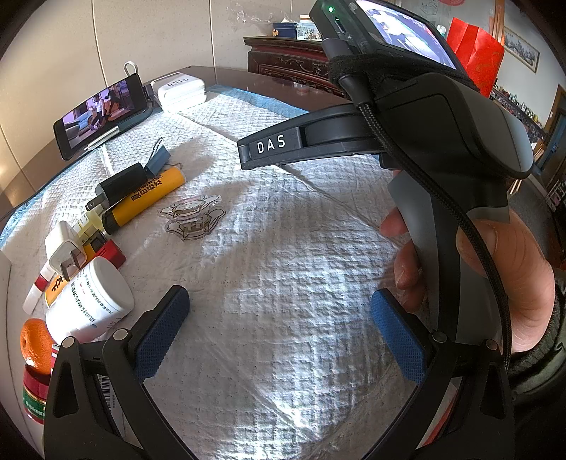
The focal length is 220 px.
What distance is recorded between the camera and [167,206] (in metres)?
0.150

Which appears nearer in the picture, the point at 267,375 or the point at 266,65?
the point at 267,375

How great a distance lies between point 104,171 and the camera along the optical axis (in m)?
0.182

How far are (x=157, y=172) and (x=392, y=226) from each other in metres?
0.197

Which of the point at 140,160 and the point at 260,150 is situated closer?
the point at 260,150

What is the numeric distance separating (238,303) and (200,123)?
0.224 m

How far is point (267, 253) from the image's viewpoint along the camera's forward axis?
12.9cm

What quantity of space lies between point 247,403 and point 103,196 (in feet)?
0.545

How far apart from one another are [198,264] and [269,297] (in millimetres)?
47

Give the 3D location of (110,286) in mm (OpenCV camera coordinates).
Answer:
(-88, 28, 86)

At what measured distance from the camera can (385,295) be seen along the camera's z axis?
9.5 centimetres

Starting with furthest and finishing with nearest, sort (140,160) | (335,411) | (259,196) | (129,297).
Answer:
(140,160) → (259,196) → (129,297) → (335,411)

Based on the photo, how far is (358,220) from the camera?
14.5cm

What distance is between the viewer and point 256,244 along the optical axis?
0.132m

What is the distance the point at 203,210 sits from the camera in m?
0.148

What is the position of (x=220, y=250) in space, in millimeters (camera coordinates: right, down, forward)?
(-36, 11, 129)

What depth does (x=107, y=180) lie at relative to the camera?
12.4 centimetres
